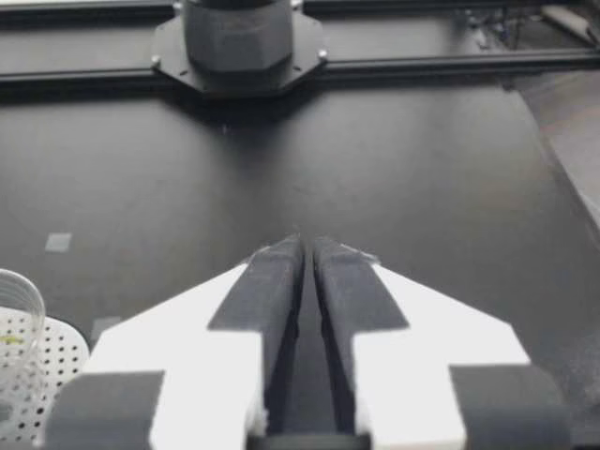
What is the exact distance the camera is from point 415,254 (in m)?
0.523

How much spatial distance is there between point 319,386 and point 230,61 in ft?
1.225

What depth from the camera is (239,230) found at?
0.536 metres

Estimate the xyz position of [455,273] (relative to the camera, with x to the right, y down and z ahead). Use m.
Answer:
(0.116, 0.044, 0.509)

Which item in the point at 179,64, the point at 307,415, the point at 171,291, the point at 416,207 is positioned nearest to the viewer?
the point at 307,415

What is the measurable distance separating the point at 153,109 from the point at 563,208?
439 millimetres

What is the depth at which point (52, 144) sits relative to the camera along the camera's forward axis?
2.002ft

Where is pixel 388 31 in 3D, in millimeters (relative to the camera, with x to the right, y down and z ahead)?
(92, -250, 784)

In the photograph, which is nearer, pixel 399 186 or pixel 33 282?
pixel 33 282

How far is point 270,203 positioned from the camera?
1.840 ft

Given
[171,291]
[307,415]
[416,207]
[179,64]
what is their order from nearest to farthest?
[307,415] < [171,291] < [416,207] < [179,64]

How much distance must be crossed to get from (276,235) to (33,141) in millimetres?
285

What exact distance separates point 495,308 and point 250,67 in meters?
0.365

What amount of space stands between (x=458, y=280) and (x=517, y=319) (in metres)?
0.056

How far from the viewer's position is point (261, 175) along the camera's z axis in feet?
1.930

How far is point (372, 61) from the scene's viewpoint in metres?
0.707

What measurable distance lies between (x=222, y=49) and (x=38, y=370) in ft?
1.225

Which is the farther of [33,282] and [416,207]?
[416,207]

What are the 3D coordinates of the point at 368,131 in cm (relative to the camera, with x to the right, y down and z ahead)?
(5.4, -9.7, 64.3)

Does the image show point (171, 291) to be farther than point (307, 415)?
Yes

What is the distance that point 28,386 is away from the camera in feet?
1.289

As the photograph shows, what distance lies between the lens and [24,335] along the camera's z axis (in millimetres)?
420

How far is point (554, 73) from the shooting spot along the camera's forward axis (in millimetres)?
790
